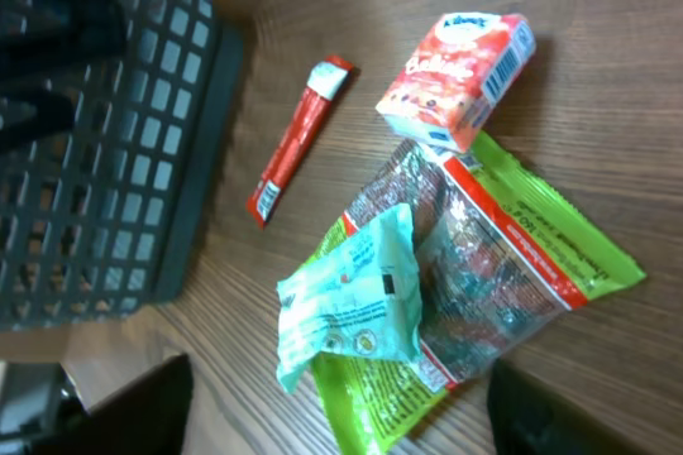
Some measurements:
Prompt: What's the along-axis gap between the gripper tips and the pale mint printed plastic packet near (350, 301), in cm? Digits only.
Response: 10.1

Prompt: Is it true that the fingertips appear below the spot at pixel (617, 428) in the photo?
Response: no

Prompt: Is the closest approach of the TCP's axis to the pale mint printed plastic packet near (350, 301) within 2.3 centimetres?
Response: no

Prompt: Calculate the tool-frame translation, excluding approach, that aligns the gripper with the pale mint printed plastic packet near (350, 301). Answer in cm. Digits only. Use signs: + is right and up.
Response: 0.5, -4.9

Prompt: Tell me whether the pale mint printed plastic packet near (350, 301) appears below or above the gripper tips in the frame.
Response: above

